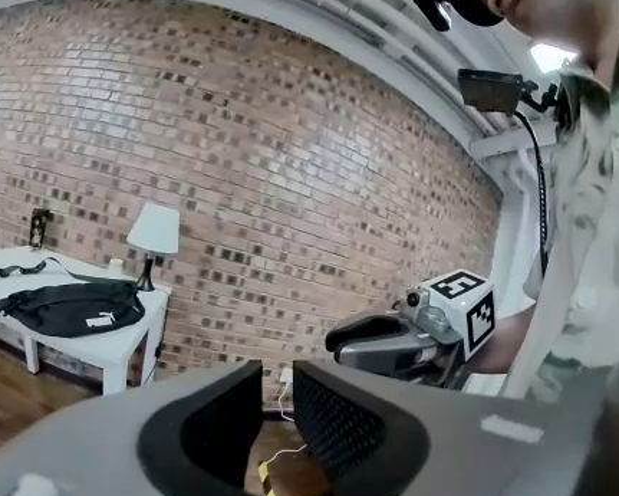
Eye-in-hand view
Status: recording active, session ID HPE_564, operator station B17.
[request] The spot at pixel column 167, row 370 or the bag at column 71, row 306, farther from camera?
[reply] The spot at pixel column 167, row 370.
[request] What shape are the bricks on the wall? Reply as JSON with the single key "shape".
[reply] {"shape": "rectangular"}
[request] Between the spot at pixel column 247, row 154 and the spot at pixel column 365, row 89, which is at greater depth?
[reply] The spot at pixel column 365, row 89.
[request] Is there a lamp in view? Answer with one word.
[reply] Yes
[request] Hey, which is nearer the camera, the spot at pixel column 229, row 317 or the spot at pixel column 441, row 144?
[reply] The spot at pixel column 229, row 317.
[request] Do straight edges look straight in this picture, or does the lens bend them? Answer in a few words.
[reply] The wide-angle lens bends them
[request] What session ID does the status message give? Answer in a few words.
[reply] HPE_564
